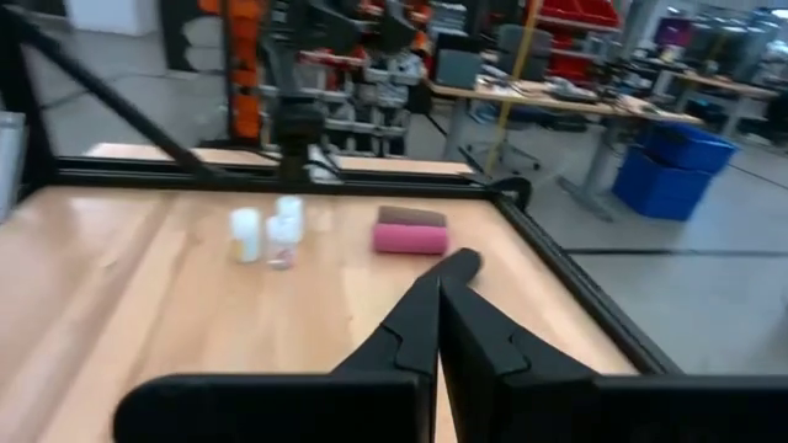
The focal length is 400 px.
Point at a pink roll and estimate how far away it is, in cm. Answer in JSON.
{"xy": [400, 239], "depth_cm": 54.9}
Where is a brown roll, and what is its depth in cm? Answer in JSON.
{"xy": [392, 214], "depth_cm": 59.1}
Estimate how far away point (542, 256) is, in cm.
59.8
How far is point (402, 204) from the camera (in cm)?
69.1
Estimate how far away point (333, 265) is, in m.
0.513
